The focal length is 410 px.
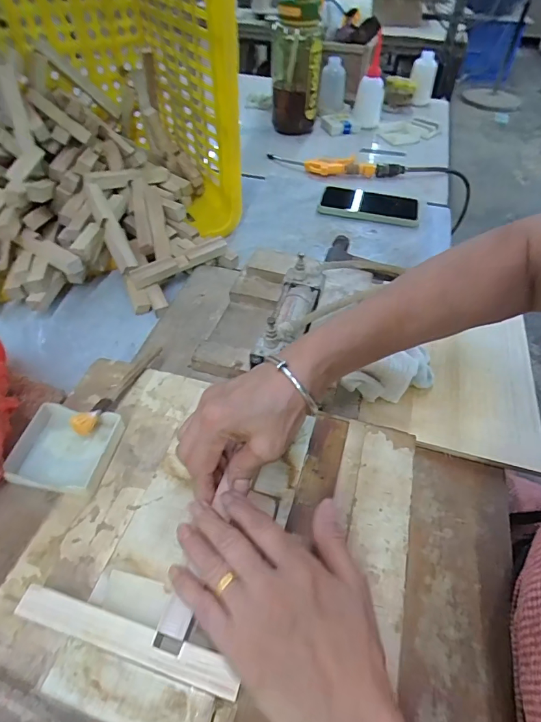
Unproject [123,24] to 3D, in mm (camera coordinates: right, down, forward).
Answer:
(-230, -525, 644)

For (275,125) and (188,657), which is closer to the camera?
(188,657)

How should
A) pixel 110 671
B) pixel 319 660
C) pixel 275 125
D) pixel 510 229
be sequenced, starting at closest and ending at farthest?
1. pixel 319 660
2. pixel 110 671
3. pixel 510 229
4. pixel 275 125

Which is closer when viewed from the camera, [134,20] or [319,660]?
[319,660]

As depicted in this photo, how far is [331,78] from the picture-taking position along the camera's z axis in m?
0.968

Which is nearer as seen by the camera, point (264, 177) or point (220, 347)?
point (220, 347)

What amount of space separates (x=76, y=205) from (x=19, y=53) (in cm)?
26.2

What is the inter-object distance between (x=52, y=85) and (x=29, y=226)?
0.289 m

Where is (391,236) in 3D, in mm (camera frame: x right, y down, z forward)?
(191, -198, 655)

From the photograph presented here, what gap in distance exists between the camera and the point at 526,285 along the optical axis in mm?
294

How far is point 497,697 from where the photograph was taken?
0.275m

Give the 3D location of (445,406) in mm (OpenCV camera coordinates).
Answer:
(176, 46, 417)

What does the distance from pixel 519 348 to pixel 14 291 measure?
23.78 inches

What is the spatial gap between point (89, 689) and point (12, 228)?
506 mm

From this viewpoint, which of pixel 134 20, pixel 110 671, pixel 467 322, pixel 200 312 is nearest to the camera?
pixel 110 671

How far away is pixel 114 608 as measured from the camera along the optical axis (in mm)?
276

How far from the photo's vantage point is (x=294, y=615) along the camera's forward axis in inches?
9.00

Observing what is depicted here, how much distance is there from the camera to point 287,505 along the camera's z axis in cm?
32.8

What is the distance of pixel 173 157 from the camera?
2.208 feet

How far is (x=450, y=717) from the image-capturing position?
0.269 meters

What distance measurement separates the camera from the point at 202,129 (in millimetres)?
624

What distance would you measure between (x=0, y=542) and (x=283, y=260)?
393mm

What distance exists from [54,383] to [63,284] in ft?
0.480
